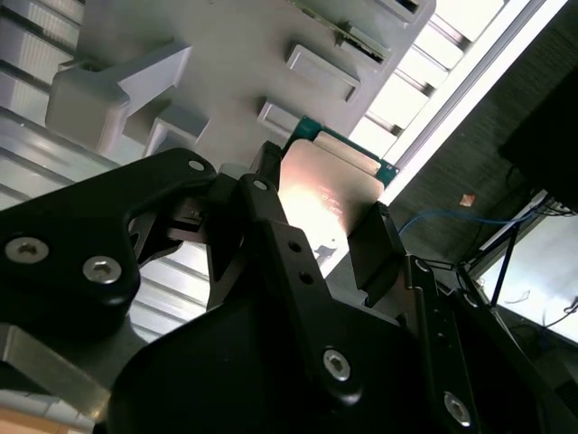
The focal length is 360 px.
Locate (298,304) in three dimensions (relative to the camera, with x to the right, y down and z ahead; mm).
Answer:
(2, 18, 72)

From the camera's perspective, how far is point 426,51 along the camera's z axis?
27.0cm

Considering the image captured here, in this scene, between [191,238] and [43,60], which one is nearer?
[191,238]

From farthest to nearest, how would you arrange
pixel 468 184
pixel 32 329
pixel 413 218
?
1. pixel 413 218
2. pixel 468 184
3. pixel 32 329

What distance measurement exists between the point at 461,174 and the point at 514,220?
262 mm

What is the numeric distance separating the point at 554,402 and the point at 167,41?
0.963 feet

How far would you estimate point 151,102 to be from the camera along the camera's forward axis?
28.9 cm

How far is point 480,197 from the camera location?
1.29 metres

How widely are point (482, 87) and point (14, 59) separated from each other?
1.219ft

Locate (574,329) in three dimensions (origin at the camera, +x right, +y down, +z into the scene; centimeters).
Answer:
(118.6, 47.3, 146.3)

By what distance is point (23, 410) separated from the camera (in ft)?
2.71

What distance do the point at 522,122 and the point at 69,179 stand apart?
127.8 cm

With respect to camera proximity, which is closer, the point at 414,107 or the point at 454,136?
the point at 414,107

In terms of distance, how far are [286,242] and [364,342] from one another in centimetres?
2.9

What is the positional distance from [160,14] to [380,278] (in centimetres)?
24.3

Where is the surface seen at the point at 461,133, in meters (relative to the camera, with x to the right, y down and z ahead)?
(0.569, -0.267, 1.163)

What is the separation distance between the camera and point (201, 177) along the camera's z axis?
10.5cm

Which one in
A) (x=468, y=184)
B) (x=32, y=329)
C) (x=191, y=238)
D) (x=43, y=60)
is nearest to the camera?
(x=32, y=329)

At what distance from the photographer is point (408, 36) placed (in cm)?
26.0

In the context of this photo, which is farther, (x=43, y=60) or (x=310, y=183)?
(x=43, y=60)

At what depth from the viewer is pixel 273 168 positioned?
0.438ft

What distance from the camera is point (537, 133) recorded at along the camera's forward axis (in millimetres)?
1070

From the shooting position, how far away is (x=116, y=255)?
0.225ft
